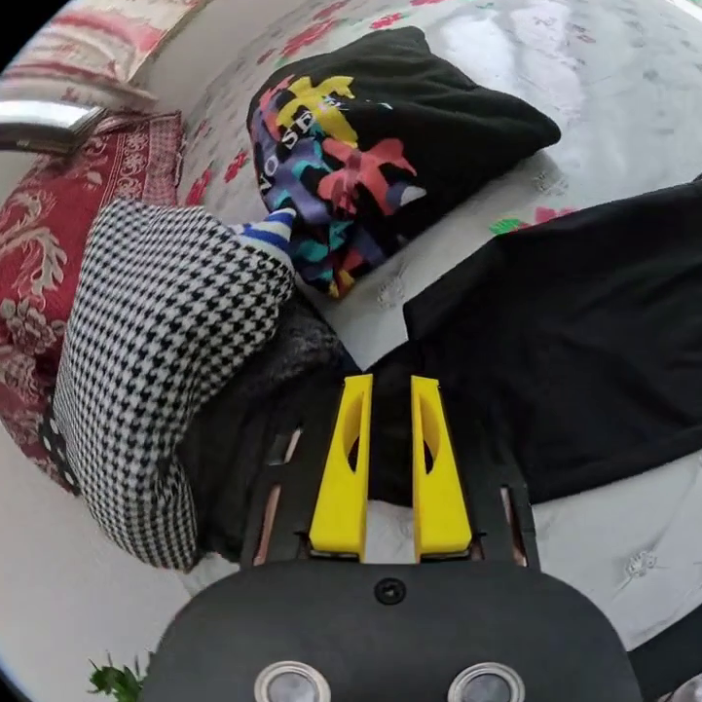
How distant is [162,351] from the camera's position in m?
0.171

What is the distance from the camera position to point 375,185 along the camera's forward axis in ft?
0.731

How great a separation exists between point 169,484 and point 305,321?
19.7 cm

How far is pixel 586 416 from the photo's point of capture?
0.161 m

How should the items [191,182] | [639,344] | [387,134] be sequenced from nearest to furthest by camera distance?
1. [639,344]
2. [387,134]
3. [191,182]

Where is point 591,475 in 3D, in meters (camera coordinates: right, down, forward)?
(0.198, 0.101, 0.153)

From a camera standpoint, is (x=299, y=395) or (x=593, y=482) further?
(x=299, y=395)

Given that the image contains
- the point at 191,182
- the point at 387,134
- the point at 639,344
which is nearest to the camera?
the point at 639,344

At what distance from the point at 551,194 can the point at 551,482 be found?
0.270 metres

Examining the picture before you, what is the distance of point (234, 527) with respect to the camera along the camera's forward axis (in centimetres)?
30.2

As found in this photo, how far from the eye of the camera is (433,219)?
0.258 meters

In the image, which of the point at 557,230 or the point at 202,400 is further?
the point at 202,400

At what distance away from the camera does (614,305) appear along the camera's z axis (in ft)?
0.515

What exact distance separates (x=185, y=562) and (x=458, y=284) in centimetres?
40.6

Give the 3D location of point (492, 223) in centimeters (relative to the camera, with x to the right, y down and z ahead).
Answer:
(13.1, -12.8, 22.8)

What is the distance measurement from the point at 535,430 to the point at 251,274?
0.852 feet

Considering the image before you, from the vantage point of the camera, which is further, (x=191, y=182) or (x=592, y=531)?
(x=191, y=182)

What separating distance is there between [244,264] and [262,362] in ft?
0.268

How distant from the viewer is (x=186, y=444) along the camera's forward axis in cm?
23.3

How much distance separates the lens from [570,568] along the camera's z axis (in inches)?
5.86

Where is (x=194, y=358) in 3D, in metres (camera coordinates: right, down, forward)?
(-0.119, 0.004, 0.191)

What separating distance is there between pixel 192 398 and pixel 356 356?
170mm

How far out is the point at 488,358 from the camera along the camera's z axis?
0.218 metres
